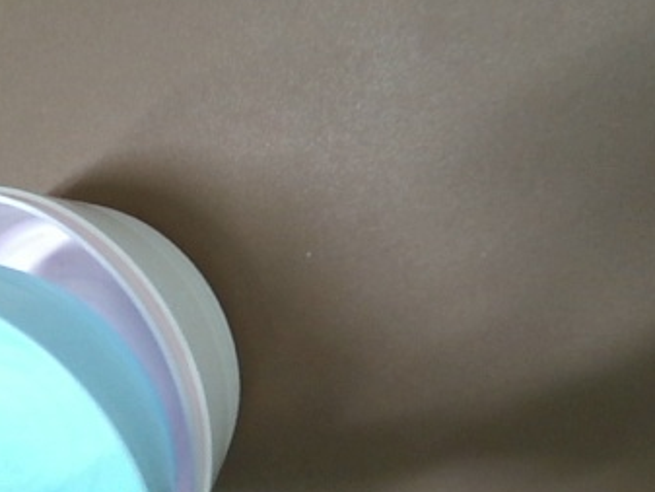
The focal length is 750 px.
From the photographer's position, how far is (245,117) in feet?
0.68

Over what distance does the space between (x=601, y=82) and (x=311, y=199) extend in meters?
0.07

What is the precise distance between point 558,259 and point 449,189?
31 millimetres

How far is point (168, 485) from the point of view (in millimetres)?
153

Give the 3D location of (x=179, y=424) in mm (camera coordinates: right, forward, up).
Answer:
(-35, 175, -43)

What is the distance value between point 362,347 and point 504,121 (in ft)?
0.23

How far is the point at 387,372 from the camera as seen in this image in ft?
0.68

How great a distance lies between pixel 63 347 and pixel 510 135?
115 millimetres

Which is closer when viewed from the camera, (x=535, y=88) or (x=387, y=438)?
(x=535, y=88)

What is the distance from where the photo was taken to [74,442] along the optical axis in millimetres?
184

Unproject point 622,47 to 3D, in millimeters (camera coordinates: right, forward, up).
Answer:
(65, 179, 44)

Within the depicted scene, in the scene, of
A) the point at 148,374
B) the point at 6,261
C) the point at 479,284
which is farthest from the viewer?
the point at 6,261

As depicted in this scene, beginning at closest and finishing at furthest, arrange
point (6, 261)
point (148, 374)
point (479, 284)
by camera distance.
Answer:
point (148, 374)
point (479, 284)
point (6, 261)

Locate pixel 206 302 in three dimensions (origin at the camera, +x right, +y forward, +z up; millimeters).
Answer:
(-34, 212, -16)

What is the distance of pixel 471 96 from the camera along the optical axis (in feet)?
0.62

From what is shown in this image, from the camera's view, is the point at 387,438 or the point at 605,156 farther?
the point at 387,438

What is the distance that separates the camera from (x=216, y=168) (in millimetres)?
213

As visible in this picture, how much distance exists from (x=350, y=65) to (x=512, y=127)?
1.68 inches

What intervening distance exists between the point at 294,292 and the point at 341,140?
0.143 ft

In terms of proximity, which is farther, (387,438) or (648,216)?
(387,438)

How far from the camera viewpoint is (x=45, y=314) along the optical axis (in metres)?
0.14

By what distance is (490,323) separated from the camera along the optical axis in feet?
0.65

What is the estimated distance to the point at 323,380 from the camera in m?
0.21
